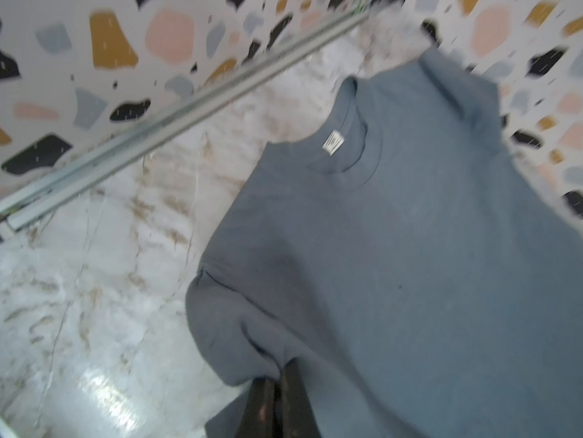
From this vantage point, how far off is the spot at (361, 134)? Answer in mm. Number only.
325
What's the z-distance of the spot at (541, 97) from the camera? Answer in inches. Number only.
16.8
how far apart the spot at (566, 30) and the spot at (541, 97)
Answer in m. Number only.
0.084
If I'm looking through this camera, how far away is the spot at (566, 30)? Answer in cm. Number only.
37.4
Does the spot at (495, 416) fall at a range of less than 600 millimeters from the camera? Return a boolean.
True
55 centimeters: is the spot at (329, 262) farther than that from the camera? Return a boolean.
False
